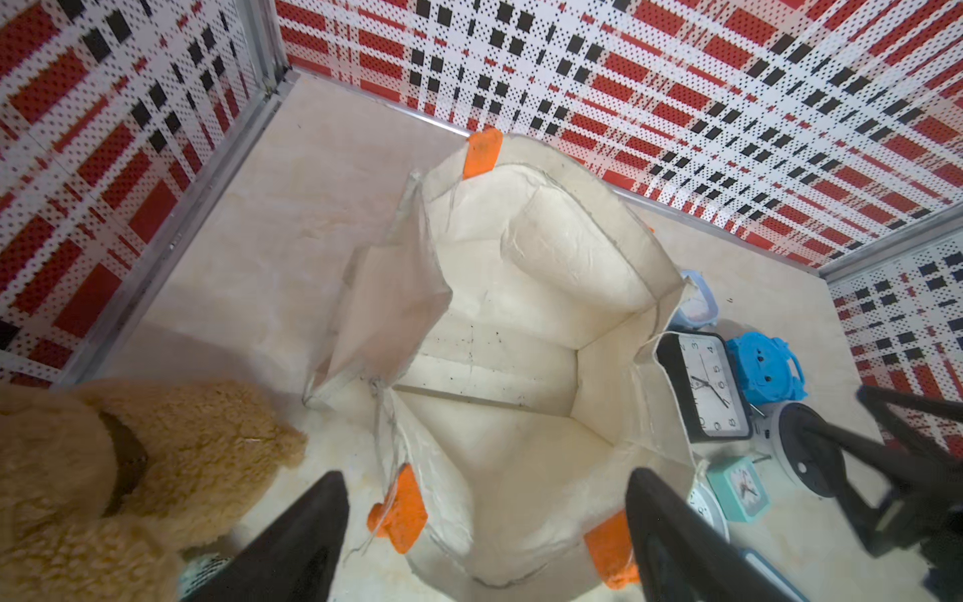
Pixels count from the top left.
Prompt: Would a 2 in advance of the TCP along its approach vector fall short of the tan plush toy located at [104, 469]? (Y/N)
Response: Y

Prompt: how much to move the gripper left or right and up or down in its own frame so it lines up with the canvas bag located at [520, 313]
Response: To line the gripper up with the canvas bag located at [520, 313] in its own frame, it should move 4.5 cm right and 12.6 cm down.

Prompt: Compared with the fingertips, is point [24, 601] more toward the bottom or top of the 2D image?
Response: Point [24, 601] is closer to the bottom edge than the fingertips.

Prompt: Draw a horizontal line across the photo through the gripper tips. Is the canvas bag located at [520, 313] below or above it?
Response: The canvas bag located at [520, 313] appears above the gripper tips in the photo.

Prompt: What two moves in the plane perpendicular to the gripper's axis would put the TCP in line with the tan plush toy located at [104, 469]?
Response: In the end effector's frame, pointing the fingers straight at the tan plush toy located at [104, 469] calls for a shift of 21.9 cm left and 8.2 cm down.

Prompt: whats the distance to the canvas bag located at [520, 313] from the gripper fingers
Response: The fingertips are 34.5 cm from the canvas bag located at [520, 313].

